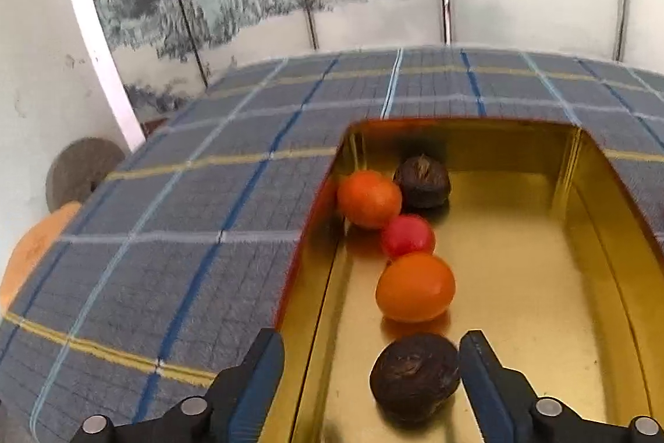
(1) open gripper how much for the orange fruit seen at (414,290), in m? Reply in plain English.
Solution: A gripper closing on the orange fruit seen at (414,290) needs an opening of about 0.038 m.
(2) If I drew a straight line from the dark brown round fruit seen at (414,375) to the orange fruit seen at (414,290), how long would it be, in m? Reply in plain English.
Solution: From the dark brown round fruit seen at (414,375) to the orange fruit seen at (414,290) it is 0.043 m.
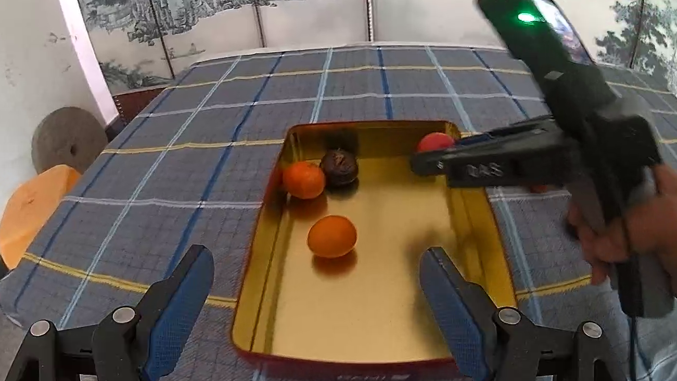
(3) open gripper how much for the orange seen at (332,237), in m? Reply in plain English.
Solution: A gripper closing on the orange seen at (332,237) needs an opening of about 0.038 m.
